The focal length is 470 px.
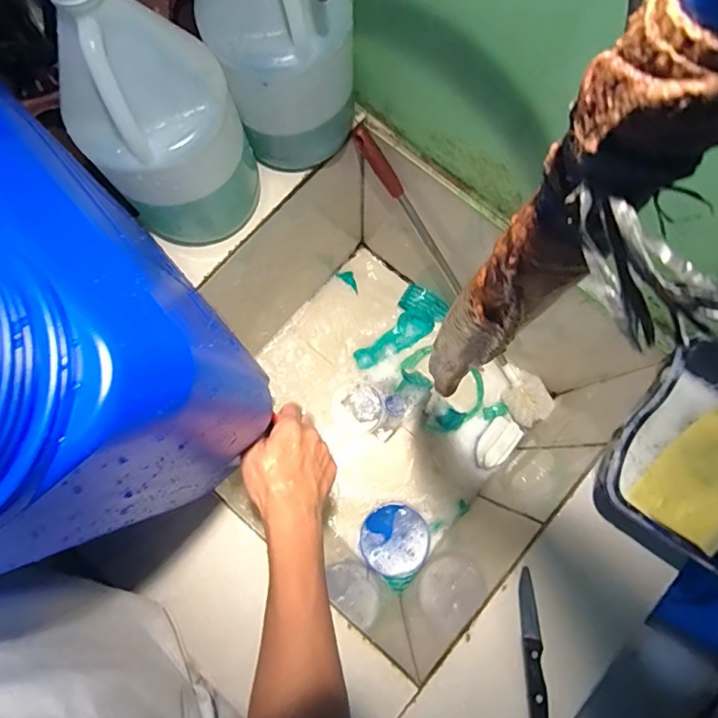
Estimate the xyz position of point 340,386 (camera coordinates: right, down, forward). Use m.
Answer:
(-0.037, 0.053, 0.929)

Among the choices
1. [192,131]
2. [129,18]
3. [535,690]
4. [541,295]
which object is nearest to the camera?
[541,295]

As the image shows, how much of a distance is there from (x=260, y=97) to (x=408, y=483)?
674mm

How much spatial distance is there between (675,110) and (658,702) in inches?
41.56

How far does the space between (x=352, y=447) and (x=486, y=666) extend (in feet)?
1.556

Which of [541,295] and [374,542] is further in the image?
[374,542]

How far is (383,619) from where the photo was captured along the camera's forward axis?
81.2 centimetres

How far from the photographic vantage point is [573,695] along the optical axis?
19.73 inches

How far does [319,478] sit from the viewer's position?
1.478ft

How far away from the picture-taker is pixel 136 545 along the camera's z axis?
19.22 inches

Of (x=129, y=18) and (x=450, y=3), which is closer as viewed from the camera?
(x=129, y=18)

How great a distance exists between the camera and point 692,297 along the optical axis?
10.0cm

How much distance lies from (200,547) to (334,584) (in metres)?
0.388

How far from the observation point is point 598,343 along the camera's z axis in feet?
2.585

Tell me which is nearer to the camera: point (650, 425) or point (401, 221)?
point (650, 425)

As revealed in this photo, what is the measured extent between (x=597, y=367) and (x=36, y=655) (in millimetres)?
802

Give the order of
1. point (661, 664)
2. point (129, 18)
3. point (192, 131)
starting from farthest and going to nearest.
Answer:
point (661, 664)
point (192, 131)
point (129, 18)

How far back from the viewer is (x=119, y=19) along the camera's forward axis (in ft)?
1.150

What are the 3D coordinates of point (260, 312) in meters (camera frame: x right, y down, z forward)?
(-0.189, -0.090, 0.908)

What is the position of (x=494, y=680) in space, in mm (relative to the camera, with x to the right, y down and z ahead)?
(140, 332, 489)

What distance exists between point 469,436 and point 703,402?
0.418 metres

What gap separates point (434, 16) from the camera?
452mm

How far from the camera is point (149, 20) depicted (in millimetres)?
374
